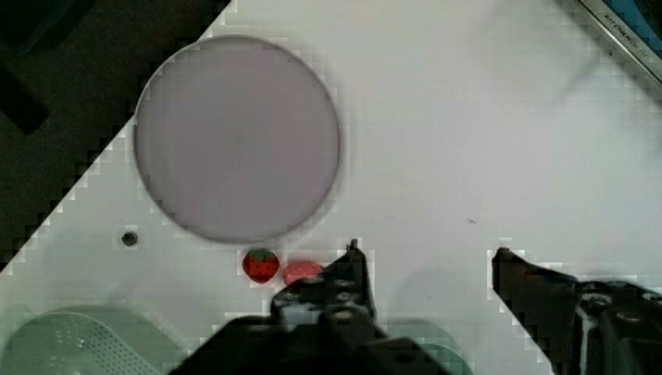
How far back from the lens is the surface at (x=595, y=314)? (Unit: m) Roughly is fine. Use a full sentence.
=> Relative to the camera, the surface at (x=595, y=314) sits at a depth of 0.12 m.
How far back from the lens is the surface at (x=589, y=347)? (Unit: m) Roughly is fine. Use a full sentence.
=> Relative to the camera, the surface at (x=589, y=347) sits at a depth of 0.12 m.
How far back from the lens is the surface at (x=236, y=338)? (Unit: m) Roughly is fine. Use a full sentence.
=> Relative to the camera, the surface at (x=236, y=338) sits at a depth of 0.10 m.
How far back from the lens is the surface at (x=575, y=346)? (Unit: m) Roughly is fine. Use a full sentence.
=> Relative to the camera, the surface at (x=575, y=346) sits at a depth of 0.13 m.
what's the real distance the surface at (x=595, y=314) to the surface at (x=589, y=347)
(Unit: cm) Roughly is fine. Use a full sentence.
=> The surface at (x=595, y=314) and the surface at (x=589, y=347) are 1 cm apart.
